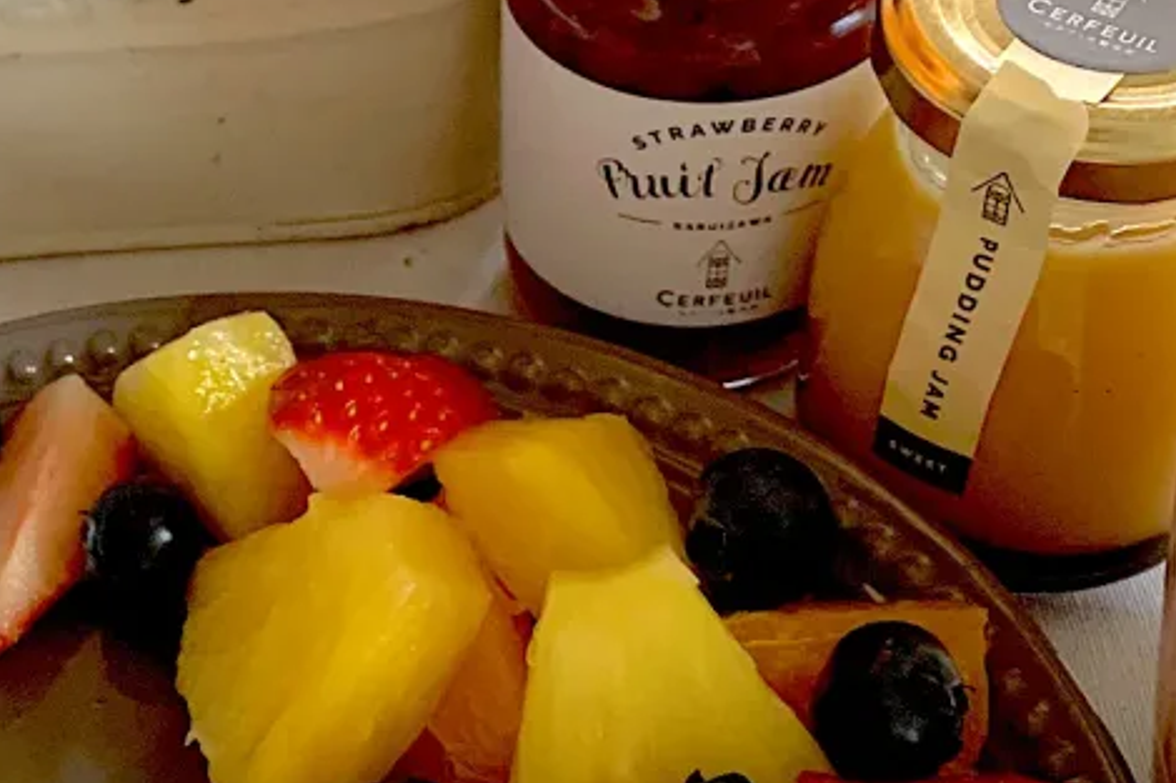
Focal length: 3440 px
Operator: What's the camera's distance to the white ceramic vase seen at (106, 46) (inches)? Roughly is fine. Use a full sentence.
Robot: Measured from the camera, the white ceramic vase seen at (106, 46) is 20 in away.
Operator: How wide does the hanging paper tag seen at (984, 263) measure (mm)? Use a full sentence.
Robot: The real-world width of the hanging paper tag seen at (984, 263) is close to 14 mm.
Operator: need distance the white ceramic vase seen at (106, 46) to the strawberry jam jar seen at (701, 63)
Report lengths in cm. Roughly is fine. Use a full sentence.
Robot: The estimated distance from the strawberry jam jar seen at (701, 63) to the white ceramic vase seen at (106, 46) is 9 cm.
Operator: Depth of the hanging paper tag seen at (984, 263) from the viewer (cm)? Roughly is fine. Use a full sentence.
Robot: Relative to the camera, the hanging paper tag seen at (984, 263) sits at a depth of 43 cm.
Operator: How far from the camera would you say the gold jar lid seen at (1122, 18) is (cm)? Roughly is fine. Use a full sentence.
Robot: Looking through the camera, the gold jar lid seen at (1122, 18) is about 43 cm away.
